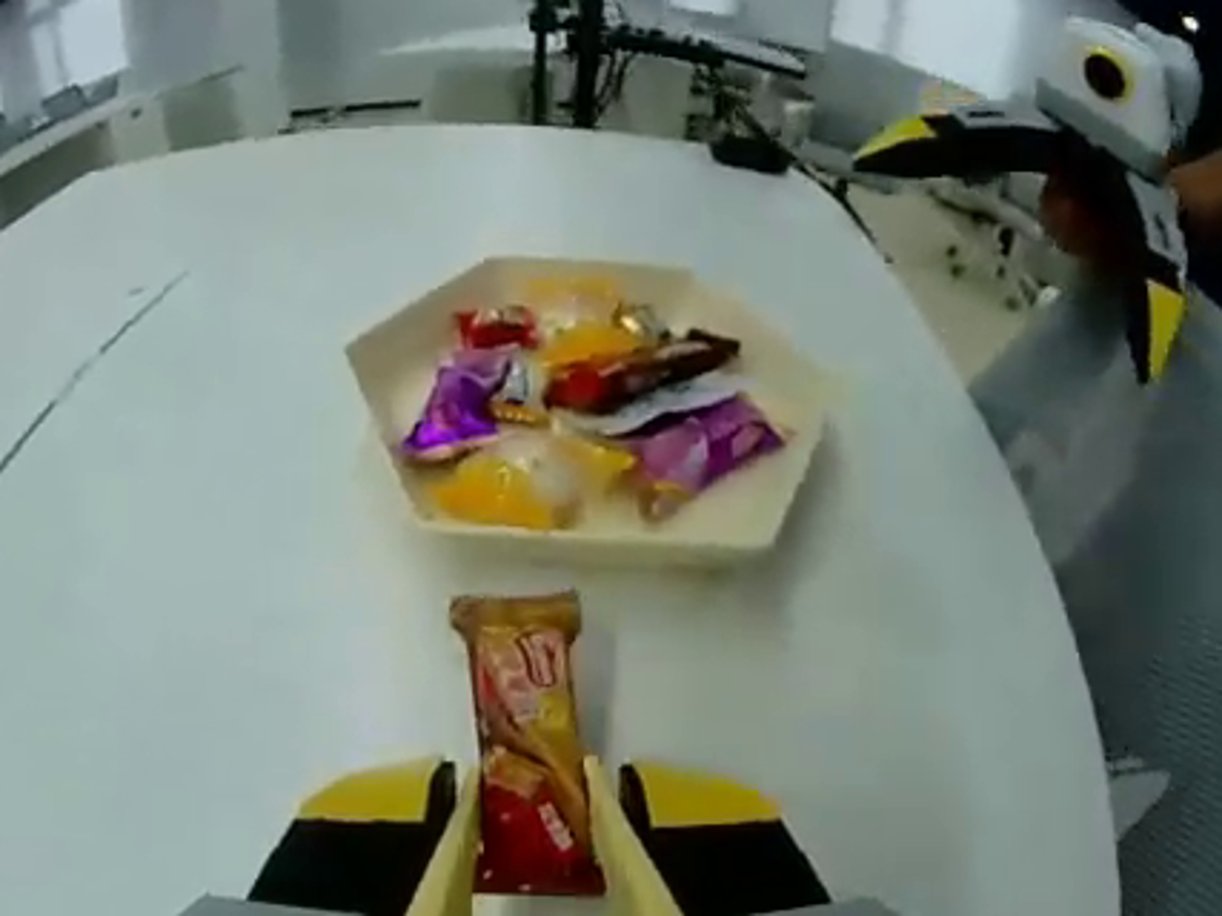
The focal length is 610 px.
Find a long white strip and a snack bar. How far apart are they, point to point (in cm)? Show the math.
Long white strip: pixel (44, 413), depth ≈ 28.9 cm
Snack bar: pixel (528, 731), depth ≈ 13.8 cm
Gap in the image plane ≈ 32.6 cm
Depth gap = 28.9 − 13.8 = 15.1 cm
Distance = √(gap in the image plane² + depth gap²) = √(32.6² + 15.1²) = 35.9 cm
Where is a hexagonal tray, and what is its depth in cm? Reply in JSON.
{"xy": [728, 510], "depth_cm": 22.8}
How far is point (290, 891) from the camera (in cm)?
6.4
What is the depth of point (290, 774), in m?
0.166
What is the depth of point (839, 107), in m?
2.011
